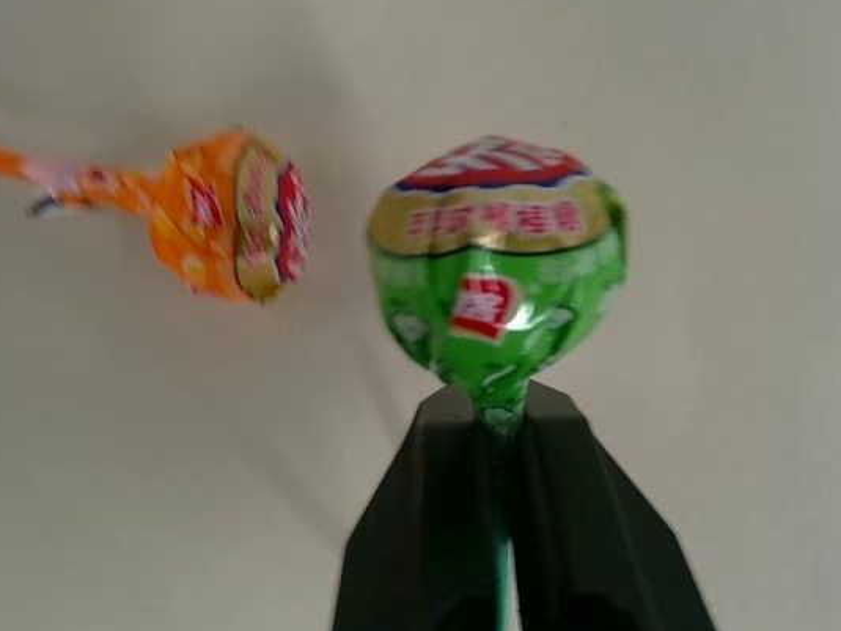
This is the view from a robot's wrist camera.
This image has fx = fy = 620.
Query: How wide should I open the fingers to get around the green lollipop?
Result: 30 millimetres
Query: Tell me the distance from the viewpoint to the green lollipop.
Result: 68 millimetres
